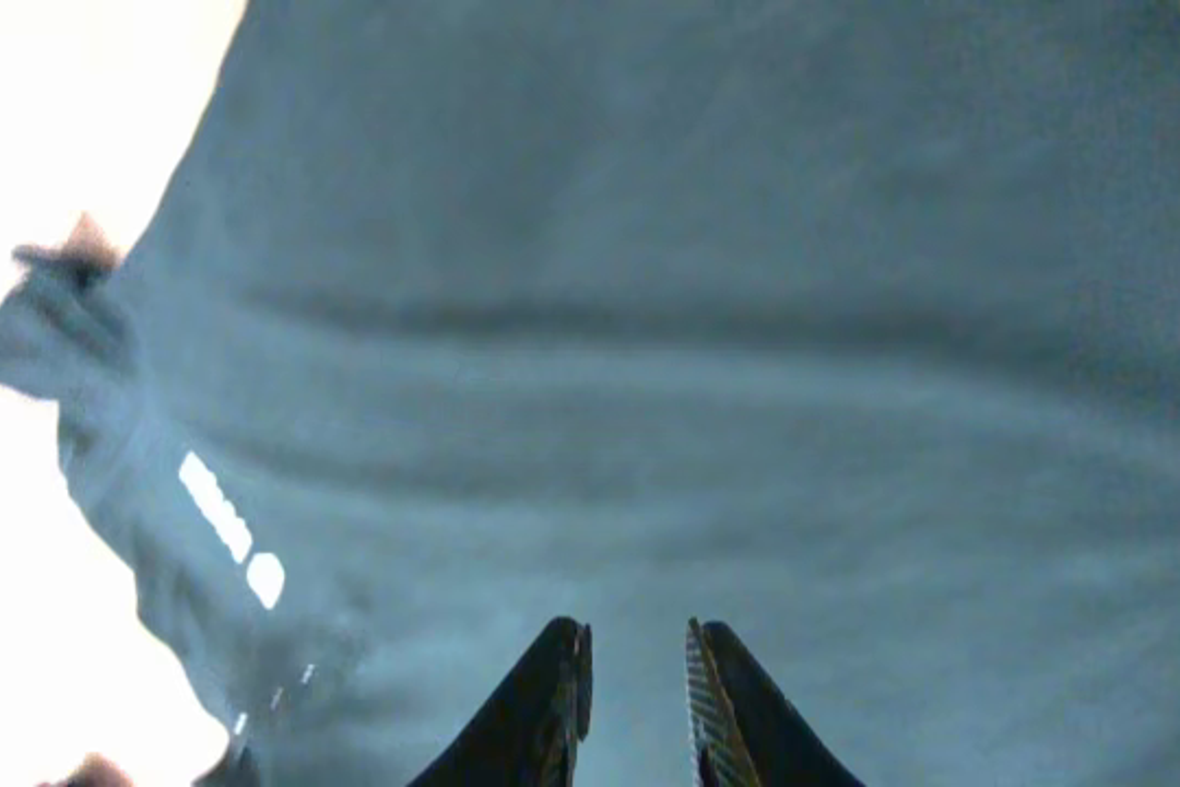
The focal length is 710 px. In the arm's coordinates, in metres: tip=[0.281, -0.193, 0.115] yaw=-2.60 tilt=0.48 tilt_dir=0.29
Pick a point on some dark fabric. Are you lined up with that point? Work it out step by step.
Dark fabric: pixel (783, 318)
Where the gripper would land: (839, 391)
Error right in the picture ~ -0.018 m
Error up in the picture ~ 0.020 m
Picture right, in the arm's axes = (cos(yaw), sin(yaw)) = (cos(-2.60), sin(-2.60)) = (-0.857, -0.516)
Picture up, in the arm's axes = (-sin(yaw), cos(yaw)) = (0.516, -0.857)
Move = error right * picture right + error up * picture up = -0.018 * (-0.857, -0.516) + 0.020 * (0.516, -0.857) = (0.026, -0.008) m
New position = tip + move = (0.281, -0.193) + (0.026, -0.008) = (0.307, -0.201) m
Length of the move = sqrt(0.026**2 + (-0.008)**2) = 0.027 m
Lined up (within 0.02 m)? 0.027 >= 0.02, so no
